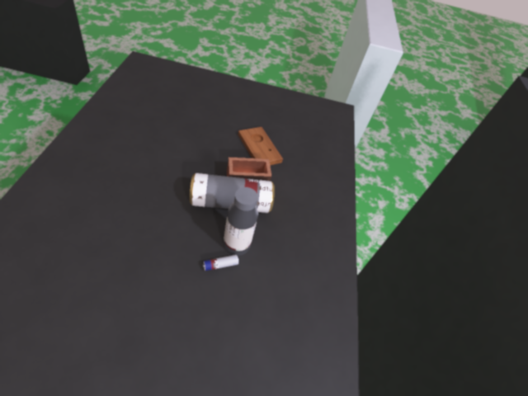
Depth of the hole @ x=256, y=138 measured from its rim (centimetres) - 0.7 centimetres
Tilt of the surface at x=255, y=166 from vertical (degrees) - 0 degrees
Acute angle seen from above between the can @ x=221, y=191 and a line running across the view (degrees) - 0 degrees
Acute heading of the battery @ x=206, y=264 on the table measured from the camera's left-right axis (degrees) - 17 degrees
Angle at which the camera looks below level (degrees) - 49 degrees
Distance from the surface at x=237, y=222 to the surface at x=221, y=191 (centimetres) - 9.4 centimetres
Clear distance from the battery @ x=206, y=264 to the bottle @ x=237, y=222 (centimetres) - 0.4 centimetres
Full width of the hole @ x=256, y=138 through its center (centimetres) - 2.6 centimetres
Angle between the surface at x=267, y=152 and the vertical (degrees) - 89 degrees
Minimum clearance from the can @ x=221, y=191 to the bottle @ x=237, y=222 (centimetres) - 3.3 centimetres
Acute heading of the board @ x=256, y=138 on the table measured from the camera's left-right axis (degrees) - 65 degrees
